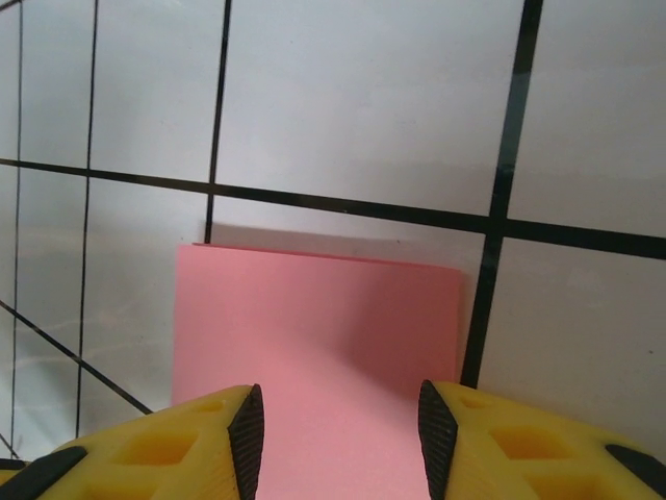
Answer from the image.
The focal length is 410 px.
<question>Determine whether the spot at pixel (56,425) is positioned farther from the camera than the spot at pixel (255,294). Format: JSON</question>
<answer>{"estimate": true}</answer>
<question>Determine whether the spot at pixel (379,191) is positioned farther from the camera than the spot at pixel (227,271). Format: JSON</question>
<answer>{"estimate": false}</answer>
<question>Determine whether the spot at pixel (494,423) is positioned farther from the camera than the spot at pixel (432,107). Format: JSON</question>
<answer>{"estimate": false}</answer>
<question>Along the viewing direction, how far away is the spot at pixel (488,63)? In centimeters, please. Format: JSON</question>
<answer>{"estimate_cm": 9.0}</answer>
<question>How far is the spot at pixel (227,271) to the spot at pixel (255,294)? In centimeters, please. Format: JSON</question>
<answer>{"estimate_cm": 1.5}</answer>
